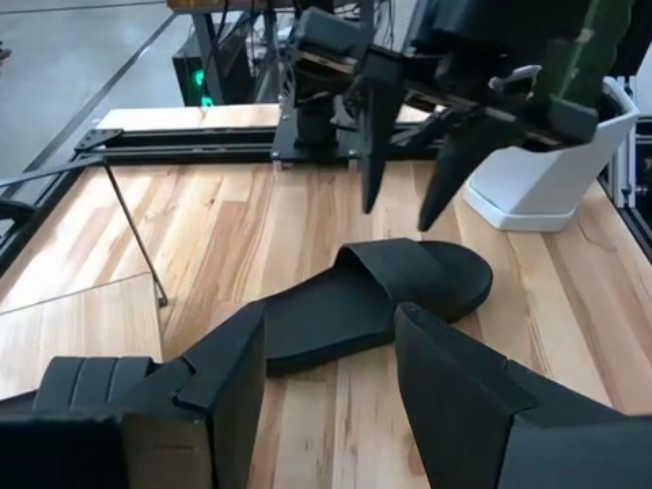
Range to the surface at [423, 116]?

68.6 centimeters

I want to know how far the surface at [173, 203] is from the camera.

59.4 centimeters

So how far away from us is the surface at [90, 103] in this picture?

285.6 centimeters

